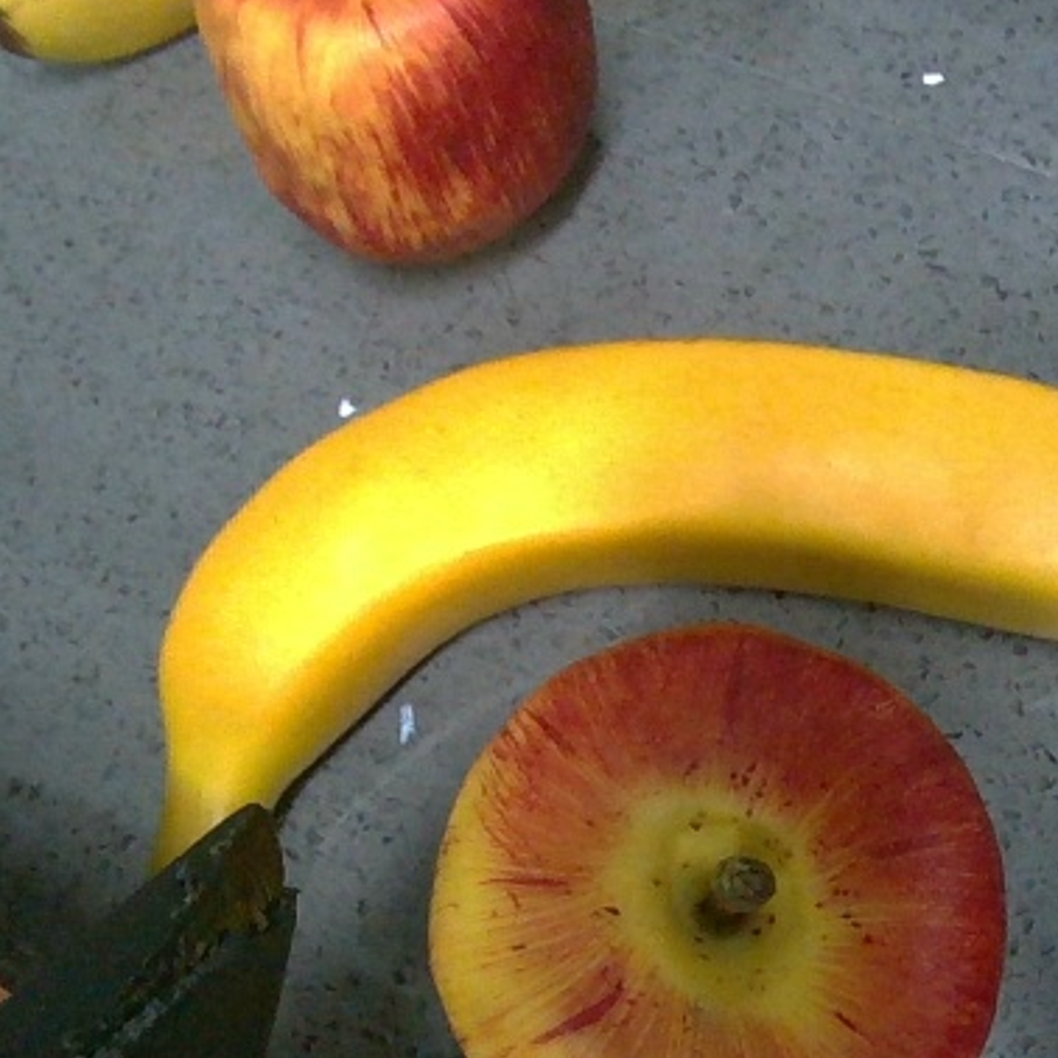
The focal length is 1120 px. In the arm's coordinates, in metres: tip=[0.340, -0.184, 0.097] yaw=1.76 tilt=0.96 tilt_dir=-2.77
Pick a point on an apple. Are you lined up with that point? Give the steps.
Apple: pixel (720, 995)
Where the gripper would land if it went straight down: (751, 857)
Offset right in the image ≈ -0.004 m
Offset up in the image ≈ -0.014 m
Image right, in the arm's axes = (cos(yaw), sin(yaw)) = (cos(1.76), sin(1.76)) = (-0.188, 0.982)
Image up, in the arm's axes = (-sin(yaw), cos(yaw)) = (-0.982, -0.188)
Move = offset right × image right + offset up × image up = -0.004 × (-0.188, 0.982) + (-0.014) × (-0.982, -0.188) = (0.014, -0.001) m
Target = tip + move = (0.340, -0.184) + (0.014, -0.001) = (0.354, -0.185) m
Distance to move = √(0.014² + (-0.001)²) = 0.014 m
Lined up (within 0.02 m)? 0.014 < 0.02, so yes
